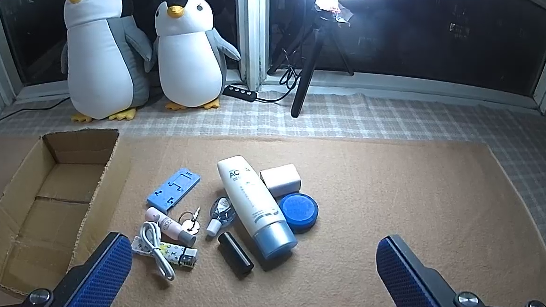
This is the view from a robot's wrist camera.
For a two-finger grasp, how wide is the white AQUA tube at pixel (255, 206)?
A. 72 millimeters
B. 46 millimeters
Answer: B
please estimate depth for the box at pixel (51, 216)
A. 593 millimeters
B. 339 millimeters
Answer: B
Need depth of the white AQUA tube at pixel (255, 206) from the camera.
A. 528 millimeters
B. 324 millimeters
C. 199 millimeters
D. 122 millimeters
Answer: B
